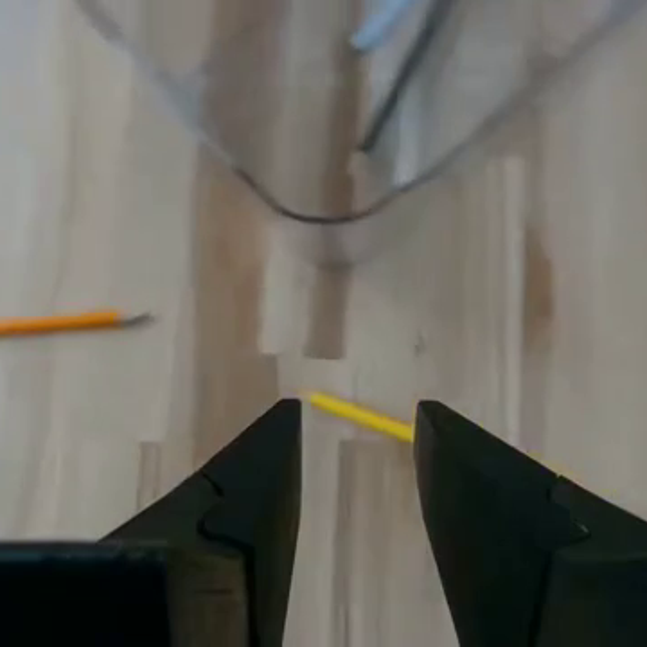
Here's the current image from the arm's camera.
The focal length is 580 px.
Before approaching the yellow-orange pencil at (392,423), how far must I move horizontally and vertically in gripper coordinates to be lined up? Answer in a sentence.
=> It's 28 mm to the right and 88 mm down.
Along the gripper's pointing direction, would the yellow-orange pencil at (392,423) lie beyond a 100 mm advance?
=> yes
